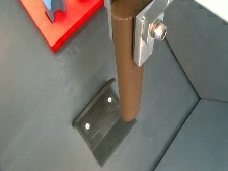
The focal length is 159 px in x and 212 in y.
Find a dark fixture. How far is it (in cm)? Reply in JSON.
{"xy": [101, 123], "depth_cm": 41.0}
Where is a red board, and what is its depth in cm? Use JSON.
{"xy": [36, 7], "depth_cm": 35.1}
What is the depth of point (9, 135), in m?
0.354
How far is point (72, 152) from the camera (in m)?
0.389
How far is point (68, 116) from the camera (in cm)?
39.4
